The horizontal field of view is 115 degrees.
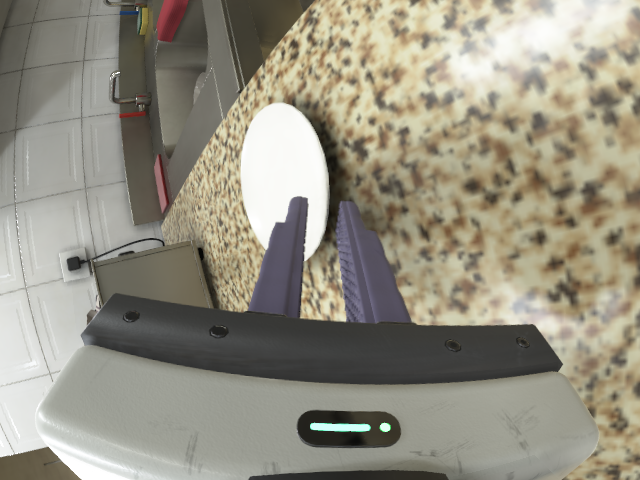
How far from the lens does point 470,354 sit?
0.071 metres

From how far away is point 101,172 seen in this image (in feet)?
2.576

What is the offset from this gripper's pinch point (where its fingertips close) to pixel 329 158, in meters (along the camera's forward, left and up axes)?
(0.019, -0.005, 0.044)

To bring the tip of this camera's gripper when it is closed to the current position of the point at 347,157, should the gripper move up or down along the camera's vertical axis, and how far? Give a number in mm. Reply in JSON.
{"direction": "up", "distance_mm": 41}

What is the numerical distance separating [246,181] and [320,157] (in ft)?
0.395

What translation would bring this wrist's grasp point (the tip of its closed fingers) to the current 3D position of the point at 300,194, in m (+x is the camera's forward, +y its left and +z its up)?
(0.042, 0.017, 0.020)

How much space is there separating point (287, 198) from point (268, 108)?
7.8cm

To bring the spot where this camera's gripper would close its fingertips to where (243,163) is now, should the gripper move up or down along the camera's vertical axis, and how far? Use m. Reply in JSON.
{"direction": "up", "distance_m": 0.060}

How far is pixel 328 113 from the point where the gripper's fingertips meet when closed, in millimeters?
76

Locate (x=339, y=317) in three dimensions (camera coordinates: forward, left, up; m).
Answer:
(0.256, -0.016, -0.064)

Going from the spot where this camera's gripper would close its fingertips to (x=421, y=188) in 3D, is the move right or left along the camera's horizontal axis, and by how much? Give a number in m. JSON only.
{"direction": "right", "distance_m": 0.056}

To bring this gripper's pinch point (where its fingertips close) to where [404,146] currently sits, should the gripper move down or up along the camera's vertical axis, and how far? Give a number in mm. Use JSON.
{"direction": "up", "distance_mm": 38}

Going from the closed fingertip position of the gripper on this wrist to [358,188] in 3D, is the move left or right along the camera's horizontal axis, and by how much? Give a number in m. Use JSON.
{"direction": "right", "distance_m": 0.024}

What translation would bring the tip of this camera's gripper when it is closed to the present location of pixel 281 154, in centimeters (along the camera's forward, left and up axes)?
(5.2, 3.4, 5.6)

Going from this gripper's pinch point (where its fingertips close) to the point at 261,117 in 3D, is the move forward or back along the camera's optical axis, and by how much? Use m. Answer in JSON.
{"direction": "forward", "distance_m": 0.052}

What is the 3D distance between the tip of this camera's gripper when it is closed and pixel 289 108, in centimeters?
8.8

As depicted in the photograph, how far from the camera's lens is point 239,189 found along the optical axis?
0.358m

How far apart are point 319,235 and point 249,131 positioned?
0.128m

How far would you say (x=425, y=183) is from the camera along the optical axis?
0.553 feet

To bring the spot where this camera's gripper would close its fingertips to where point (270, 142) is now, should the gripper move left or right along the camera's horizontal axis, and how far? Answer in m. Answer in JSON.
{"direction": "left", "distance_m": 0.045}
